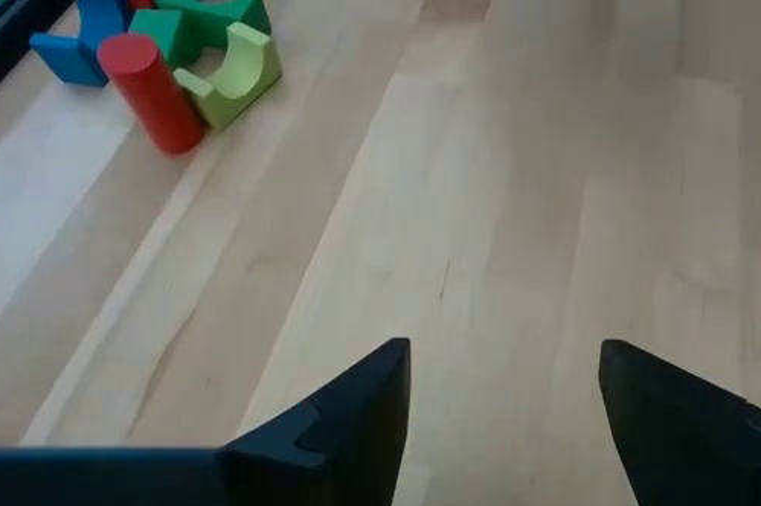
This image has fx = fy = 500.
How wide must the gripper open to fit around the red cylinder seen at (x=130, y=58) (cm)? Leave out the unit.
2.7
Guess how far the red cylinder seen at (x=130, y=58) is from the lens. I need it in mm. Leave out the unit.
247
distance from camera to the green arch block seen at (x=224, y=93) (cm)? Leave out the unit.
30.1
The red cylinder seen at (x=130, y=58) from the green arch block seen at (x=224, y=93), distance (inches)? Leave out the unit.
2.3
